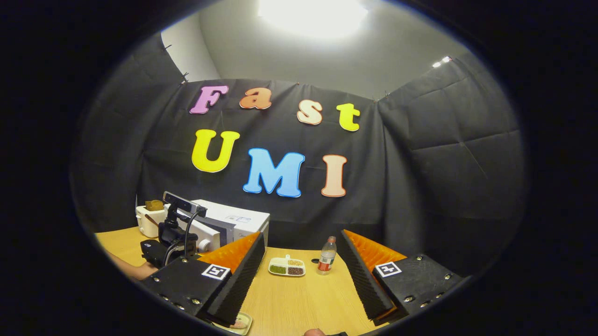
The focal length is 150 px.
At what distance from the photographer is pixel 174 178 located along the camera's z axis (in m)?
0.77

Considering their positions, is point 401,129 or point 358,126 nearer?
point 401,129

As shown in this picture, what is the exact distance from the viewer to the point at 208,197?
79.5 centimetres

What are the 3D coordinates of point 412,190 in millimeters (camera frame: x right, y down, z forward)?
(636, 120, 662)

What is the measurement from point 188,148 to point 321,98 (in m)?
1.09

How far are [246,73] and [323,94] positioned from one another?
1922 mm

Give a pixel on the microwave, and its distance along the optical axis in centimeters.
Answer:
(243,221), 50.4 centimeters

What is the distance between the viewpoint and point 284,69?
190.2 cm

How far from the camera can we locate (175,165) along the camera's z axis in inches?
30.73

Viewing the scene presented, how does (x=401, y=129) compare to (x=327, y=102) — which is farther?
(x=327, y=102)

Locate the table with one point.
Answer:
(303,298)

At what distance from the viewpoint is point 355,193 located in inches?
35.76

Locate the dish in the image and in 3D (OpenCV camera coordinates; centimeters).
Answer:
(285, 266), at (-6.0, 46.0, 51.5)

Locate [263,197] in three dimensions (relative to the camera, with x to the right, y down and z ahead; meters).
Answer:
(-0.215, 0.176, 0.846)

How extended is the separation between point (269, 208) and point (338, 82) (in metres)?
2.41

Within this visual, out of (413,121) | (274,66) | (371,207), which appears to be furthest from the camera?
(274,66)

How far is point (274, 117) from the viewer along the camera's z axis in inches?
37.66

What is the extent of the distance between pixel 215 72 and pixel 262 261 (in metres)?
3.13

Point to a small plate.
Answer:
(237, 323)

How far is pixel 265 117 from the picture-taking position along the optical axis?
3.103 ft

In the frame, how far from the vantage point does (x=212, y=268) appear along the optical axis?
0.06 m
